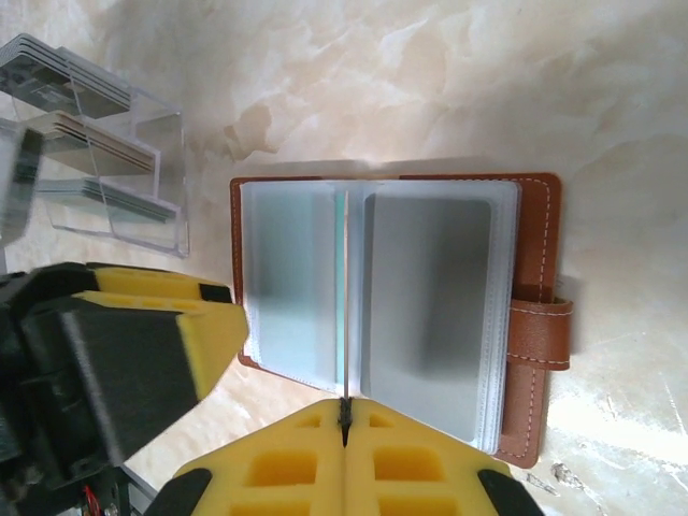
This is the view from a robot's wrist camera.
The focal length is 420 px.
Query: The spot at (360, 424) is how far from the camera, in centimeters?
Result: 7.8 cm.
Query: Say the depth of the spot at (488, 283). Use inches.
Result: 5.5 in.
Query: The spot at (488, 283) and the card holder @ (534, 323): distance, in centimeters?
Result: 1.9 cm.
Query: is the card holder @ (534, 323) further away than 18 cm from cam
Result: No.
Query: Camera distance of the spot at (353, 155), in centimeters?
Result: 18.7 cm.
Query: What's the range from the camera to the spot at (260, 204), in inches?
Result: 8.2 in.
